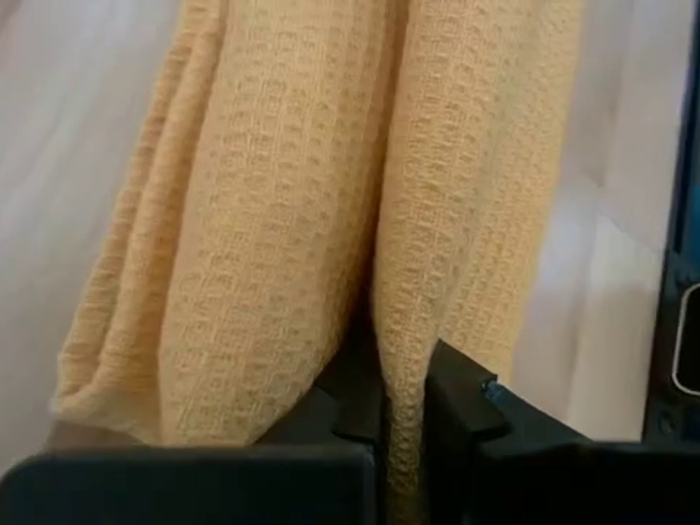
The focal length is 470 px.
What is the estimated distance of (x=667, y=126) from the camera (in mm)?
229

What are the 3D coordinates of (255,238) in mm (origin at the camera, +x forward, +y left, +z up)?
(84, 17, 4)

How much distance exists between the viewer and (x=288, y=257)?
0.086m

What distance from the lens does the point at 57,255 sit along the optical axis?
0.093 metres

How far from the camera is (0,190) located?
8.9 cm

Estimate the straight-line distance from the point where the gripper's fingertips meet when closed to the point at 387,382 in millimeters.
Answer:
29

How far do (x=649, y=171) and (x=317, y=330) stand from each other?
200 millimetres

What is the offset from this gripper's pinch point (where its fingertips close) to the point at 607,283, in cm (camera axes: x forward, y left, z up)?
(8.4, -9.7, 1.2)

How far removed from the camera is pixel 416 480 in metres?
0.078

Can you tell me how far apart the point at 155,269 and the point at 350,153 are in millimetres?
46

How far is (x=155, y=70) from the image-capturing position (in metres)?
0.105

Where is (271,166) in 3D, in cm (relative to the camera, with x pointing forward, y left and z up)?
(8.6, 1.4, 1.7)

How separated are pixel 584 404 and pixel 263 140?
0.160 metres

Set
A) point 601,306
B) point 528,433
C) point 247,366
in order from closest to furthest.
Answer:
point 528,433 → point 247,366 → point 601,306

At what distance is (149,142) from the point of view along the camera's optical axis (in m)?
0.101

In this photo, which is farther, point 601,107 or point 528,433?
point 601,107

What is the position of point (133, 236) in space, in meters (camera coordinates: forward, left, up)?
(0.094, 0.044, 0.005)

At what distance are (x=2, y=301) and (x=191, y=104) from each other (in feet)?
0.180

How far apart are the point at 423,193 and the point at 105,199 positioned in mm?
66

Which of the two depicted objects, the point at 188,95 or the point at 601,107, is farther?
the point at 601,107

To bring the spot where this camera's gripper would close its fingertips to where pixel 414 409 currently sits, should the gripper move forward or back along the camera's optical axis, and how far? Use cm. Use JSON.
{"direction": "back", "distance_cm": 3.0}

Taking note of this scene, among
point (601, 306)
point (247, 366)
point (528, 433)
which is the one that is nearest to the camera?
point (528, 433)

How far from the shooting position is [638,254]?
206 millimetres

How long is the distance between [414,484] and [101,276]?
71mm

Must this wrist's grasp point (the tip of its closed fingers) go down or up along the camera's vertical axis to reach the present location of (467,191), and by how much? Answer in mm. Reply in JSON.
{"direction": "up", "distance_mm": 33}

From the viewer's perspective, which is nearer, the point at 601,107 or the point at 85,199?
the point at 85,199

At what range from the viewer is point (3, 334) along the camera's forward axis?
0.286 feet
